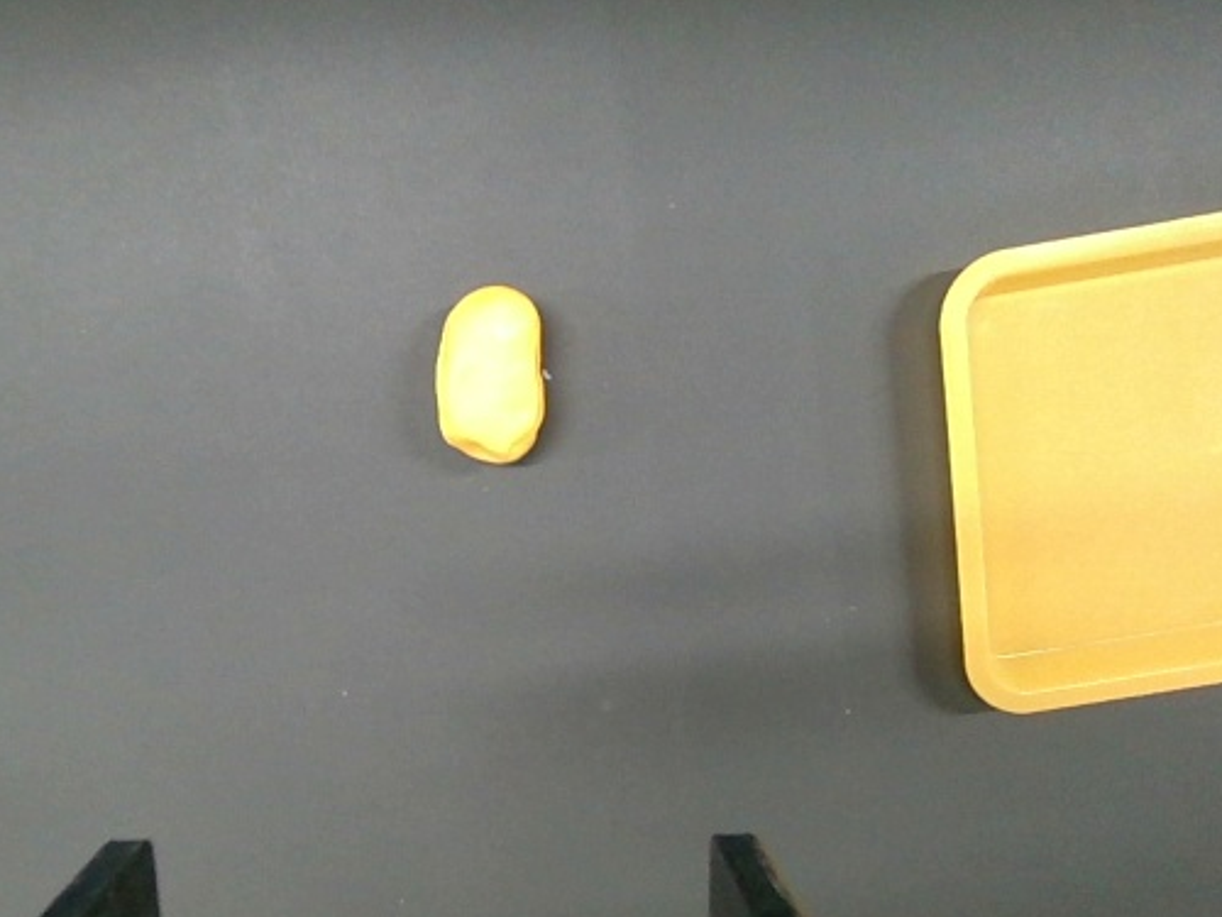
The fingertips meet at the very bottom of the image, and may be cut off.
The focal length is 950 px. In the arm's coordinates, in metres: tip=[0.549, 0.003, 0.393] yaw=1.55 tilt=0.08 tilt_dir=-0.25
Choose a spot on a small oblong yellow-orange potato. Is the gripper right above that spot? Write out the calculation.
Small oblong yellow-orange potato: pixel (492, 341)
Where the gripper would land: (492, 532)
Error right in the image ≈ 0.003 m
Error up in the image ≈ 0.109 m
Image right, in the arm's axes = (cos(yaw), sin(yaw)) = (cos(1.55), sin(1.55)) = (0.021, 1.000)
Image up, in the arm's axes = (-sin(yaw), cos(yaw)) = (-1.000, 0.021)
Move = error right · image right + error up · image up = 0.003 · (0.021, 1.000) + 0.109 · (-1.000, 0.021) = (-0.109, 0.005) m
New position = tip + move = (0.549, 0.003) + (-0.109, 0.005) = (0.440, 0.008) m
Distance to move = √((-0.109)² + 0.005²) = 0.109 m
Lined up (within 0.02 m)? 0.109 ≥ 0.02, so no
